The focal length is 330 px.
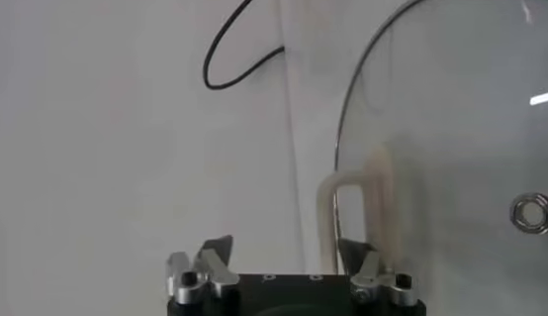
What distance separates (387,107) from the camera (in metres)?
0.262

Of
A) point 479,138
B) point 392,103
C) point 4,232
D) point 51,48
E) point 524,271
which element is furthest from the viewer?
point 51,48

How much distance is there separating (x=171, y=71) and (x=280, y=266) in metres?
0.342

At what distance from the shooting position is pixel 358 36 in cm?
28.9

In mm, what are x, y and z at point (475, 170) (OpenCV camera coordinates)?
(120, 8, 195)

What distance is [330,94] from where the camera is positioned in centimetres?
36.8

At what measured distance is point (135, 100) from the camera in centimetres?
48.6

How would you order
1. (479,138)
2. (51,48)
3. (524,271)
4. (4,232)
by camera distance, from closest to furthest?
(524,271)
(479,138)
(4,232)
(51,48)

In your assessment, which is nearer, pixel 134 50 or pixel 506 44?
pixel 506 44

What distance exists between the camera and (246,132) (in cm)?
51.7

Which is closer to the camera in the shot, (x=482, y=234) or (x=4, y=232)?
(x=482, y=234)

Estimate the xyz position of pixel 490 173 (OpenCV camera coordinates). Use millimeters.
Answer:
(123, 9, 187)

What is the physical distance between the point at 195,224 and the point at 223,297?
1.102 ft

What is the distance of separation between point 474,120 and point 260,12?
0.461 metres

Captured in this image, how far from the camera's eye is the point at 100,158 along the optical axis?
459 mm

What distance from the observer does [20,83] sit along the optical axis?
457 mm

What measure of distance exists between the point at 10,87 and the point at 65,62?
0.080 m

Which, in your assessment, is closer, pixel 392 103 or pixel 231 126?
pixel 392 103

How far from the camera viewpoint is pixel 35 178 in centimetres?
43.5

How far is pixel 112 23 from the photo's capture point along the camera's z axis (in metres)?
0.499

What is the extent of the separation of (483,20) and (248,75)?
1.292 feet

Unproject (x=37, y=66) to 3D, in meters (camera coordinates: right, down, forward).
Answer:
(-0.342, -0.131, 0.465)

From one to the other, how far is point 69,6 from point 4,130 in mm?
206
